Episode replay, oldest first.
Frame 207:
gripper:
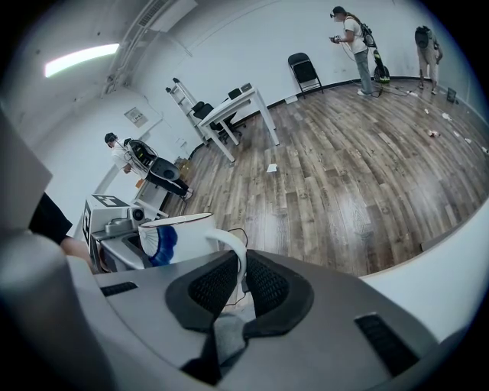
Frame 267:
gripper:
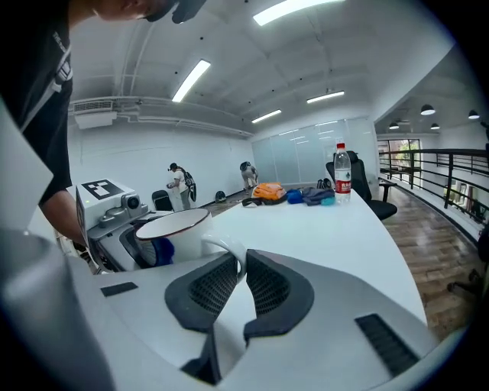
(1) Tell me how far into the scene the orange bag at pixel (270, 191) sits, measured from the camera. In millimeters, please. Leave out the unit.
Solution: 544
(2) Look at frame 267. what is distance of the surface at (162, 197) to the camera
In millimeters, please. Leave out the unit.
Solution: 2836
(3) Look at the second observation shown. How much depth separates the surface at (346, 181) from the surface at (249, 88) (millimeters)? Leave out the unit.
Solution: 2864
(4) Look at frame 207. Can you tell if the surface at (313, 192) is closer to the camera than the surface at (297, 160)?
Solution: yes
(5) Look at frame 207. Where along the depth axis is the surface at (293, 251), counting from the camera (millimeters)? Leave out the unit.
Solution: 737
